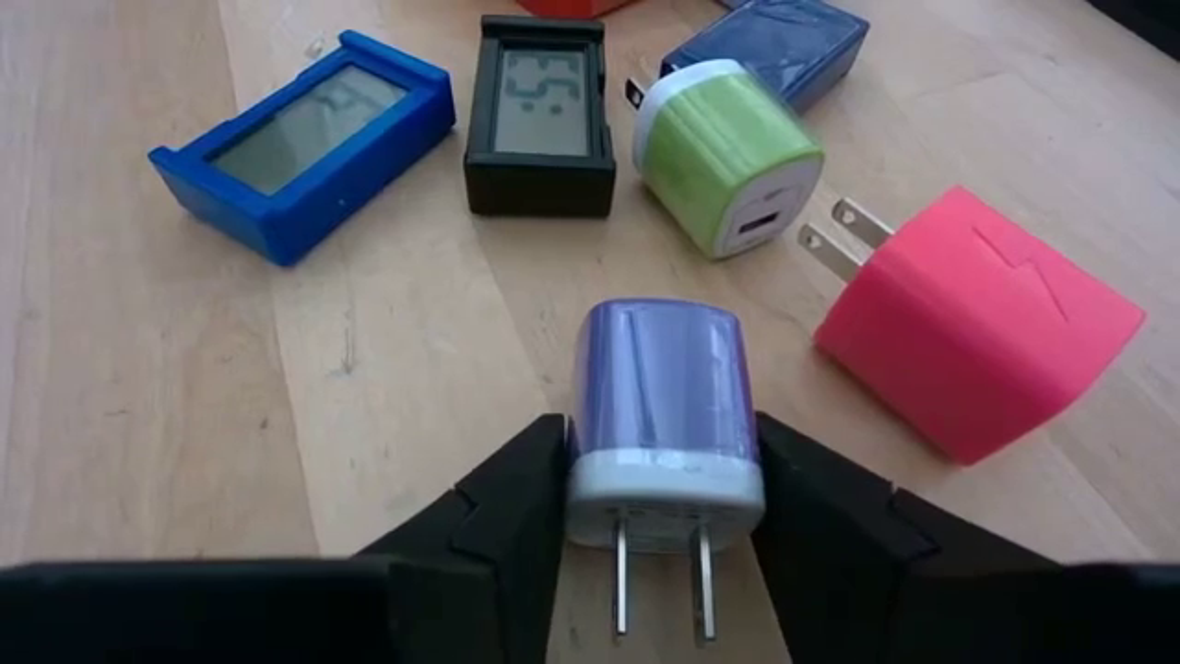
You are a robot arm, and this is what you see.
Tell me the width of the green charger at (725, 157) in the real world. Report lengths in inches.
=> 1.8 in, roughly.
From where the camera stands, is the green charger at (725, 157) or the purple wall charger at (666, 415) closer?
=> The purple wall charger is the nearer one.
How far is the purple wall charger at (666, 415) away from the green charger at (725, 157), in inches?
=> ~2.4 in
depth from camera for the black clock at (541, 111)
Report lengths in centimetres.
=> Maybe 14.9 cm.
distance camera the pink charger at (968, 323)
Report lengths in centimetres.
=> 9.9 cm or so.
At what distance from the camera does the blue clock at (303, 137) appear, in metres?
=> That's 0.138 m.
